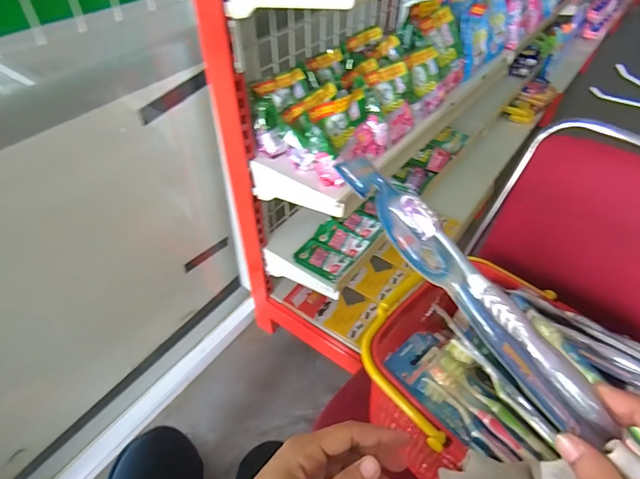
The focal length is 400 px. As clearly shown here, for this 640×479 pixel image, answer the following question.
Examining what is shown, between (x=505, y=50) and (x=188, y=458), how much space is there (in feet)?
4.505

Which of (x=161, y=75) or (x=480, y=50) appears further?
(x=480, y=50)

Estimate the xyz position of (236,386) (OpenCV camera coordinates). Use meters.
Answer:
(-0.248, 0.439, 1.209)

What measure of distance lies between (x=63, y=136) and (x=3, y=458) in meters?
0.747

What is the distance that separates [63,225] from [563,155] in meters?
0.919

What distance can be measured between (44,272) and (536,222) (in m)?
0.940

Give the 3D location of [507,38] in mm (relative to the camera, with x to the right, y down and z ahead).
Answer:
(575, -618, 1226)

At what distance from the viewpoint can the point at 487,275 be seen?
64.1cm

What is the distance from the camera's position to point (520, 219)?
65.7 centimetres

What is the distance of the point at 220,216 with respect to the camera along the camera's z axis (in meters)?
1.169

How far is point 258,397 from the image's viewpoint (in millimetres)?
1196

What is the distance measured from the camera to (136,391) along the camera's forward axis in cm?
112.1

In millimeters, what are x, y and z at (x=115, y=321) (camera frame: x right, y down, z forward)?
(-524, 211, 1040)

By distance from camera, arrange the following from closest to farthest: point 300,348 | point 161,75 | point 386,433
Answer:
point 386,433, point 161,75, point 300,348

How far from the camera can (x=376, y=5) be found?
99.4cm

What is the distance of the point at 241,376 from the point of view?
1227 millimetres

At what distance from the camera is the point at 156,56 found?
0.762 metres

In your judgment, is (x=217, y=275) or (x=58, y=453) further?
(x=217, y=275)

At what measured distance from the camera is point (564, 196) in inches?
24.15

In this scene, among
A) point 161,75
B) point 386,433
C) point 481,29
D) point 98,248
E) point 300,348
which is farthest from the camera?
point 300,348

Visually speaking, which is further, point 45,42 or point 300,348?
point 300,348

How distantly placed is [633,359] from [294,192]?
63.4 cm

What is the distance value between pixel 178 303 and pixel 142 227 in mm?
273
